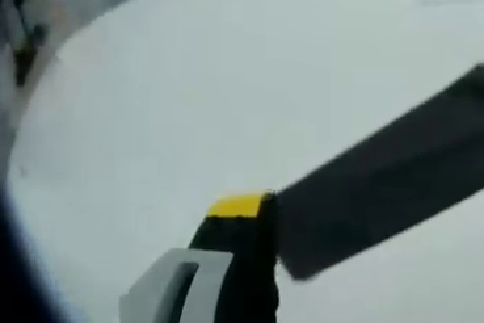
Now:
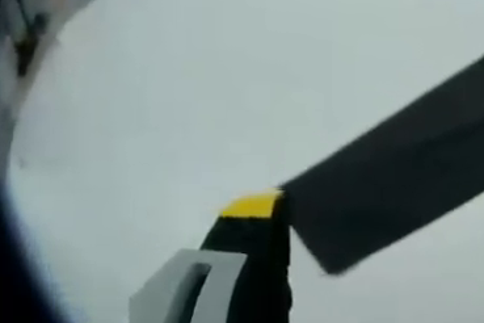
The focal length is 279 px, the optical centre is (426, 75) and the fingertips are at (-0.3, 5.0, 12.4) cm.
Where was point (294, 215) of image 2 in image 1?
[281, 222]
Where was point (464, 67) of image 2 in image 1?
[434, 95]
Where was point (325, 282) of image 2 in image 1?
[298, 287]
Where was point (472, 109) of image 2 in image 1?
[435, 137]
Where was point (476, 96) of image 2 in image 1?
[439, 124]
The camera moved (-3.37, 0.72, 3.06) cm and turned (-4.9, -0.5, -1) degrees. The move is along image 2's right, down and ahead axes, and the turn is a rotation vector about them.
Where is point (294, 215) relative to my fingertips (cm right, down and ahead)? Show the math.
Match in image 1: (281, 222)
Lens distortion: too large to triangulate
Depth ≈ 18.8 cm
Right of the camera ≈ -10.7 cm
Down from the camera ≈ 11.4 cm
From the fingertips = (right, down, depth) - fingertips = (-10.7, 11.4, 18.8) - (-0.3, 5.0, 12.4) = (-10.4, 6.4, 6.4) cm
Between the fingers? no
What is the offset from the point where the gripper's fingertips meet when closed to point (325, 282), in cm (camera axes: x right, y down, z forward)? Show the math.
Match in image 1: (298, 287)
Lens distortion: too large to triangulate
Depth ≈ 15.5 cm
Right of the camera ≈ -7.5 cm
Down from the camera ≈ 15.5 cm
From the fingertips = (right, down, depth) - fingertips = (-7.5, 15.5, 15.5) - (-0.3, 5.0, 12.4) = (-7.2, 10.5, 3.1) cm
Between the fingers? no
